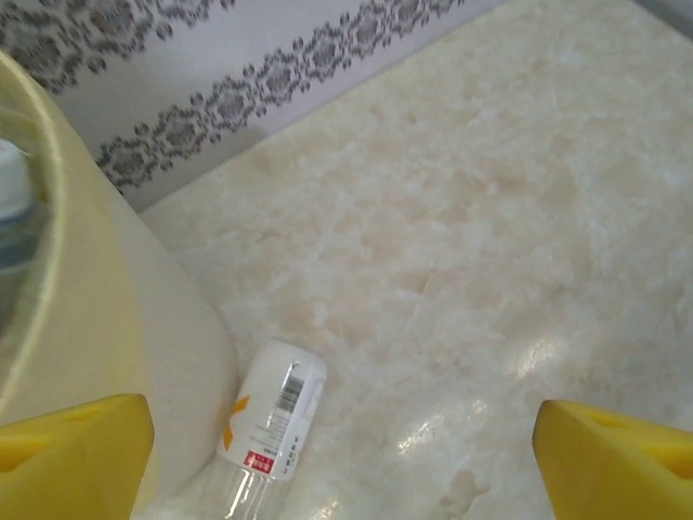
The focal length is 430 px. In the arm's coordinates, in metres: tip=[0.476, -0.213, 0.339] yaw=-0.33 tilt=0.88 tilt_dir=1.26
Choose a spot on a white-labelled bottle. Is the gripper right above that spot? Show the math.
White-labelled bottle: at (271, 417)
Going straight down, the gripper lands at: (347, 449)
Error right in the image ≈ -0.059 m
Error up in the image ≈ 0.021 m
Image right, in the arm's axes = (cos(yaw), sin(yaw)) = (cos(-0.33), sin(-0.33)) = (0.946, -0.324)
Image up, in the arm's axes = (-sin(yaw), cos(yaw)) = (0.324, 0.946)
Move = error right × image right + error up × image up = -0.059 × (0.946, -0.324) + 0.021 × (0.324, 0.946) = (-0.049, 0.039) m
New position = tip + move = (0.476, -0.213) + (-0.049, 0.039) = (0.427, -0.174) m
Length of the move = √((-0.049)² + 0.039²) = 0.063 m
Lined up (within 0.02 m)? 0.063 ≥ 0.02, so no
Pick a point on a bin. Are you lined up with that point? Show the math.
Bin: at (97, 325)
Going straight down, the gripper lands at: (347, 449)
Error right in the image ≈ -0.087 m
Error up in the image ≈ 0.034 m
Image right, in the arm's axes = (cos(yaw), sin(yaw)) = (cos(-0.33), sin(-0.33)) = (0.946, -0.324)
Image up, in the arm's axes = (-sin(yaw), cos(yaw)) = (0.324, 0.946)
Move = error right × image right + error up × image up = -0.087 × (0.946, -0.324) + 0.034 × (0.324, 0.946) = (-0.071, 0.060) m
New position = tip + move = (0.476, -0.213) + (-0.071, 0.060) = (0.405, -0.153) m
Length of the move = √((-0.071)² + 0.060²) = 0.093 m
Lined up (within 0.02 m)? 0.093 ≥ 0.02, so no
